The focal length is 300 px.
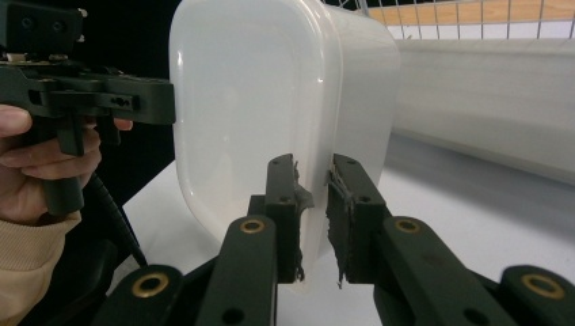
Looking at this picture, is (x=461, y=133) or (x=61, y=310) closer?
(x=461, y=133)

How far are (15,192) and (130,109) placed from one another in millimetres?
146

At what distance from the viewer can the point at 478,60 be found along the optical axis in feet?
1.024

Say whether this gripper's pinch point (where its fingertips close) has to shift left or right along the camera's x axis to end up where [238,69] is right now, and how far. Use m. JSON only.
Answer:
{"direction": "left", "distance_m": 0.031}

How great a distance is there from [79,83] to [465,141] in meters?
0.292

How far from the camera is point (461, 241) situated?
0.221m

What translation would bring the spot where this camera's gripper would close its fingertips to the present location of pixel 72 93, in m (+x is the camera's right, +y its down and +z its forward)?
(-0.128, -0.045, 0.050)

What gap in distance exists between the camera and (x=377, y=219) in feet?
0.237

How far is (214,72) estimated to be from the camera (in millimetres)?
149

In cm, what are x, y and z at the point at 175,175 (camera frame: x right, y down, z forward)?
(-17.9, 2.1, 47.3)

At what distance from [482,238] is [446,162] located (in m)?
0.077

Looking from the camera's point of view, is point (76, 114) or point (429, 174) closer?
point (76, 114)

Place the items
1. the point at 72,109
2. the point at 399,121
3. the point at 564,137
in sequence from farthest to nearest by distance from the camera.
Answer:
1. the point at 399,121
2. the point at 564,137
3. the point at 72,109

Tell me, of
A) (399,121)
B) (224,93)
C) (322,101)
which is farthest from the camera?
(399,121)

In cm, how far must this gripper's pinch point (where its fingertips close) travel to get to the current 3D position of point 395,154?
21.6

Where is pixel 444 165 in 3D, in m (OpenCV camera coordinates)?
(0.143, 0.002, 0.268)

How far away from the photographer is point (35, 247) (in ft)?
0.827

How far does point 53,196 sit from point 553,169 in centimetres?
37.3

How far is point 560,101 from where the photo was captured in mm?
240

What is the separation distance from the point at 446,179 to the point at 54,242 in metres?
0.355

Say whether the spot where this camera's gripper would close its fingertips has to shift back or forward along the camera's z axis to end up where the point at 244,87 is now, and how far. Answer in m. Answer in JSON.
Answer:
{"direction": "forward", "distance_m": 0.022}

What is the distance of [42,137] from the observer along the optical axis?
0.675 feet

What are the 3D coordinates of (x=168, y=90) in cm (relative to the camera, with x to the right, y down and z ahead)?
(-7.0, -4.3, 17.4)

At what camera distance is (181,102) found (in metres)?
0.179

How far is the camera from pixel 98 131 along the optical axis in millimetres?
223

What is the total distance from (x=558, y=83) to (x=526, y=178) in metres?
0.096

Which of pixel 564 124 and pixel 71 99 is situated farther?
pixel 564 124
